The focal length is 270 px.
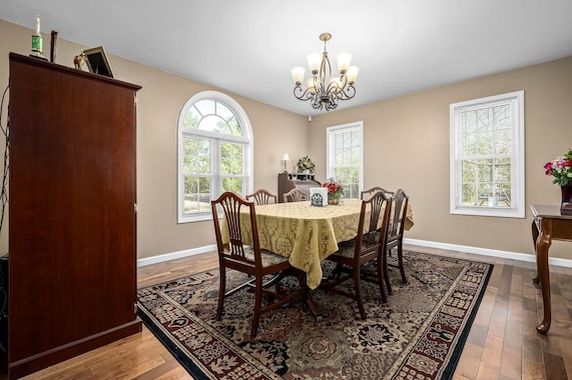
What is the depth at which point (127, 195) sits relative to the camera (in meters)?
1.87

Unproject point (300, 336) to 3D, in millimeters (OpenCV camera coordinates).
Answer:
(94, 995, 1850)

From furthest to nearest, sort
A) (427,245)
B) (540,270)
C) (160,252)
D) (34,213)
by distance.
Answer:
(427,245) > (160,252) > (540,270) > (34,213)

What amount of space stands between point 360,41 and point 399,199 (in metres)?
1.77

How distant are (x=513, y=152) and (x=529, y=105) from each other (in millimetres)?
637

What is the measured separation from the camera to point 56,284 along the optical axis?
1.59 m

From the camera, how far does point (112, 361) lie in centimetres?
162

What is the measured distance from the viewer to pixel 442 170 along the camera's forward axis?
14.0ft

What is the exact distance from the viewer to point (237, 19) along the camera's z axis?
2.50 metres

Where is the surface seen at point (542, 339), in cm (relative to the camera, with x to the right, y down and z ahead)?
(169, 99, 180)

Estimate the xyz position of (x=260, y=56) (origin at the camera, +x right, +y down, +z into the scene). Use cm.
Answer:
(-31, -165, 324)

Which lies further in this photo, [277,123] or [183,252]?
[277,123]

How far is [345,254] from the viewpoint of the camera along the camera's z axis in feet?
7.22

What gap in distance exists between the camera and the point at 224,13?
94.8 inches

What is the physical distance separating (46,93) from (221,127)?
2919 millimetres

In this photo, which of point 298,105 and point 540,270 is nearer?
point 540,270

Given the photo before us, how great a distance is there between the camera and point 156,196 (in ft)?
11.8

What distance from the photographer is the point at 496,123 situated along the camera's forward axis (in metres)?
3.88

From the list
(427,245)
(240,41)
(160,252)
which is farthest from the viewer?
(427,245)

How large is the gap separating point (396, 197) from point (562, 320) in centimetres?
146

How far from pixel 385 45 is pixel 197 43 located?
2.11 meters

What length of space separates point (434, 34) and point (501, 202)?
2636 millimetres
